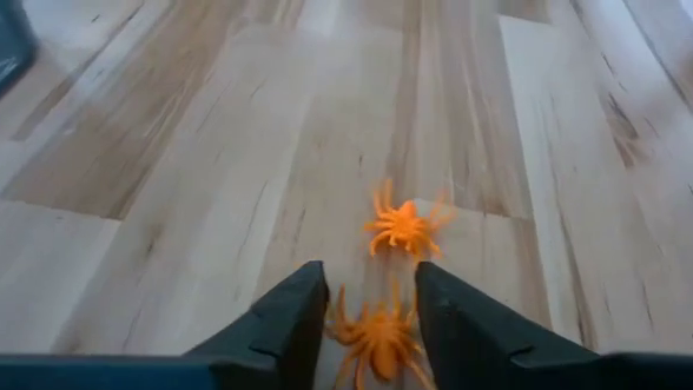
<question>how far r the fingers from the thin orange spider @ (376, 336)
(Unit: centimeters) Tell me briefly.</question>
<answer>Estimated at 1.7 cm.</answer>
